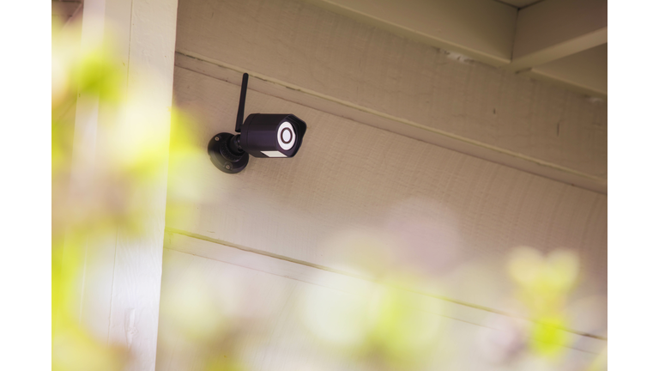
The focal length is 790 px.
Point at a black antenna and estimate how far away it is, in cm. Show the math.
Pixel: (241, 103)
Opposite edges: (238, 131), (245, 73)
Apparent size = √((245 − 238)² + (131 − 73)²) = 58 px
True size ≈ 9.8 cm
Depth = focal length × true size / apparent size = 790 × 9.8 / 58 = 133.5 cm
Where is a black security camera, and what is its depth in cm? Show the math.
Pixel: (256, 137)
Opposite edges: (208, 154), (304, 122)
Apparent size = √((304 − 208)² + (154 − 122)²) = 101 px
True size ≈ 16.0 cm
Depth = focal length × true size / apparent size = 790 × 16.0 / 101 = 125.1 cm
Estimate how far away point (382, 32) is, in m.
1.50
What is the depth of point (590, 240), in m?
1.62
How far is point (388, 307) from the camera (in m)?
1.42
